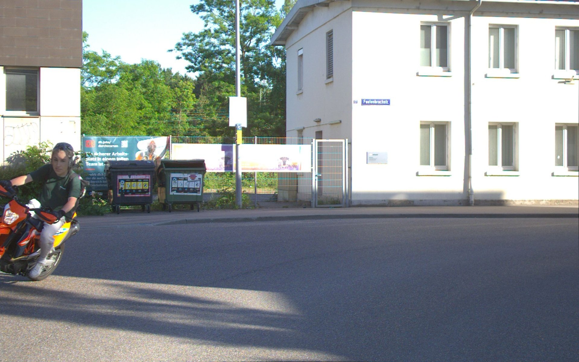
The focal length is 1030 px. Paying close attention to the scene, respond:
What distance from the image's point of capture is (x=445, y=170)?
1255 inches

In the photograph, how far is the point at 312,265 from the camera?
15312 millimetres

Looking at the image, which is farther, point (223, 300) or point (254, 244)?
point (254, 244)

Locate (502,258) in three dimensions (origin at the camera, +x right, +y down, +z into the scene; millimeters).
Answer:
(3620, 1358, 17390)

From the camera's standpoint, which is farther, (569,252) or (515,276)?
(569,252)

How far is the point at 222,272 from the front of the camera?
14.1 metres

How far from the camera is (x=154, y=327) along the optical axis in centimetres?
944

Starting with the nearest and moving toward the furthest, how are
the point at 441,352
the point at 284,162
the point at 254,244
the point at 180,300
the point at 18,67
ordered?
the point at 441,352 < the point at 180,300 < the point at 254,244 < the point at 18,67 < the point at 284,162

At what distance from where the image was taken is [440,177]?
3149cm

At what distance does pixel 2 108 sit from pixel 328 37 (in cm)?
1222

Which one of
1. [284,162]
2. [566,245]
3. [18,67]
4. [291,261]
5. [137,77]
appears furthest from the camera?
[137,77]

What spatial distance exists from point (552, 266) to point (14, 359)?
1056 centimetres

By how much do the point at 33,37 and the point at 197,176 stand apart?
5823mm

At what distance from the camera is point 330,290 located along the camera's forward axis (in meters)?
12.6

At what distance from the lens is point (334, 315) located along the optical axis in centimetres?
1056

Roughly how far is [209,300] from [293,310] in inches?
41.4

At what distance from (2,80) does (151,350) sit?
21.1 metres

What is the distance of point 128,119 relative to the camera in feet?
175

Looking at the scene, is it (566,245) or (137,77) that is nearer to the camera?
(566,245)

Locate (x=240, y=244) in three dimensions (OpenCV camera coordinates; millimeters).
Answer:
(-829, 1181, 18301)

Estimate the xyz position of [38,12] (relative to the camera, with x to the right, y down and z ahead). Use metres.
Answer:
(-6.81, -4.46, 28.25)

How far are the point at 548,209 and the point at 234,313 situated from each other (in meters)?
23.3

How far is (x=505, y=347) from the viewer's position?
907cm
